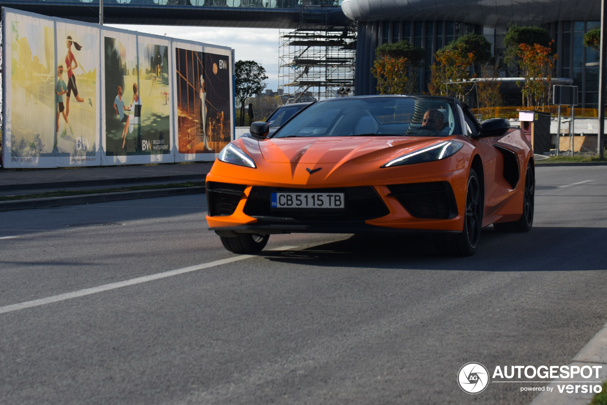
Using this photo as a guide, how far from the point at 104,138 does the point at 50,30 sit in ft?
10.5

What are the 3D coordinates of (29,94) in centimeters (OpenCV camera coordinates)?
(-664, -261, 1749)

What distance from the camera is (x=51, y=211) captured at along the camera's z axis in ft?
34.2

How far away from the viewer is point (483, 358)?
10.3 feet

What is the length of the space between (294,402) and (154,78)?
20.2 metres

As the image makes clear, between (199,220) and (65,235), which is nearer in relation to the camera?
(65,235)

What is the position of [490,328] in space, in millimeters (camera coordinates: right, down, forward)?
(949, 640, 3654)

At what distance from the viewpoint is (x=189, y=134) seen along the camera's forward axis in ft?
75.8

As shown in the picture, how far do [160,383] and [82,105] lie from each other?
17.4 metres

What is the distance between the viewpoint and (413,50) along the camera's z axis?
72.2 m

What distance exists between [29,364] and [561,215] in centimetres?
771

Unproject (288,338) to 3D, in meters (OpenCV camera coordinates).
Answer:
(-0.07, 0.65, 3.44)

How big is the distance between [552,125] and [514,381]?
4462 centimetres

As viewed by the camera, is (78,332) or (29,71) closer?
(78,332)

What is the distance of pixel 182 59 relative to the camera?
22.9m

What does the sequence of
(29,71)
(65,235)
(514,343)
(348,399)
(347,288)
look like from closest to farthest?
(348,399), (514,343), (347,288), (65,235), (29,71)

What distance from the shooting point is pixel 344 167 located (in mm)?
5187

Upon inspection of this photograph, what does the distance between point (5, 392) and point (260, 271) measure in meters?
2.62

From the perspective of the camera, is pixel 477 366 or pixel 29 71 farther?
pixel 29 71

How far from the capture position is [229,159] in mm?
5715

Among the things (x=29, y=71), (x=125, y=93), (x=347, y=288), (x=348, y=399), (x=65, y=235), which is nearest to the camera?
(x=348, y=399)

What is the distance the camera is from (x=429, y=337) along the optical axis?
347cm

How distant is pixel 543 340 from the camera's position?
3.47 meters
